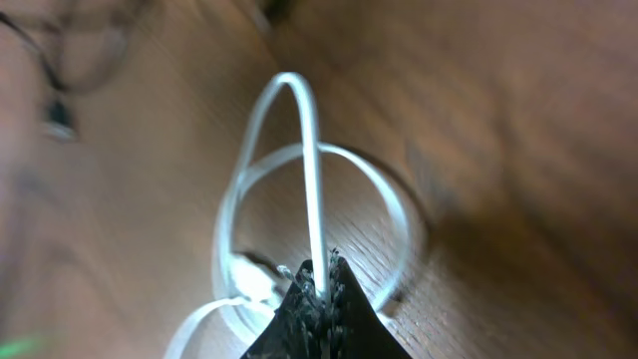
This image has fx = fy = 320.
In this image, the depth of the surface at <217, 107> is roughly 22 cm.
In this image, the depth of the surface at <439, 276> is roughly 14 cm.
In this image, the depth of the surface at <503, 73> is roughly 14 cm.
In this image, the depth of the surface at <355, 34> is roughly 18 cm.
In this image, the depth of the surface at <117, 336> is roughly 22 cm.
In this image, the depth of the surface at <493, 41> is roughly 15 cm.
